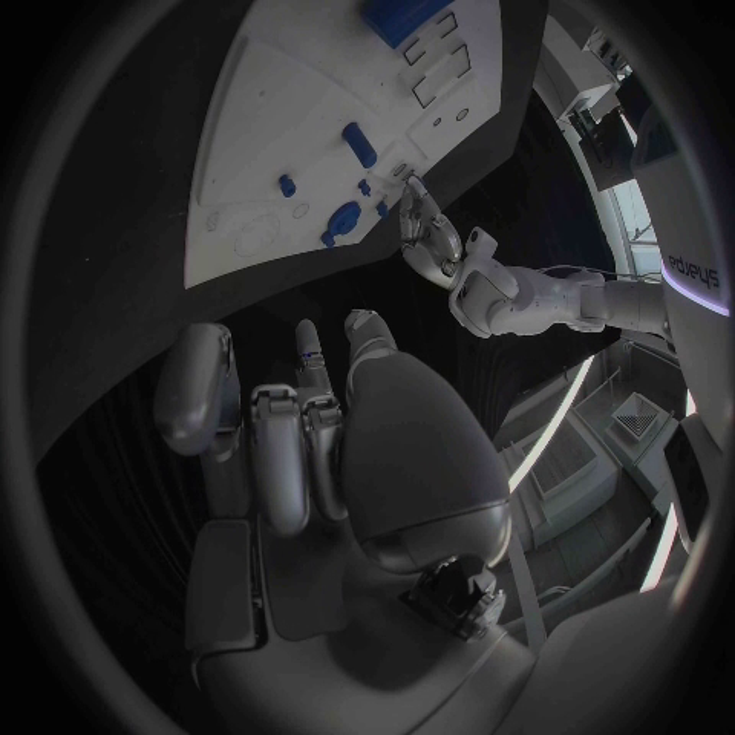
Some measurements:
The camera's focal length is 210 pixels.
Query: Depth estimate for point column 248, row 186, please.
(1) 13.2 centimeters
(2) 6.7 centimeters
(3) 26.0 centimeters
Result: 1
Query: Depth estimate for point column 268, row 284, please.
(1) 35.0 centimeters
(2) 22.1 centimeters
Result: 1
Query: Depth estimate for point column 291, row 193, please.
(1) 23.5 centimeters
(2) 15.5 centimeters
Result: 2
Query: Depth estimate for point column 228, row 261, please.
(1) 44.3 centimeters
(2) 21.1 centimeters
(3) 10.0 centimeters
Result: 2
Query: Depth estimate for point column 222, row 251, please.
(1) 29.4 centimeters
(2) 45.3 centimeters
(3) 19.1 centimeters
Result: 3
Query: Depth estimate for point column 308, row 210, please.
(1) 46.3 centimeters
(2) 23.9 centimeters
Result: 2
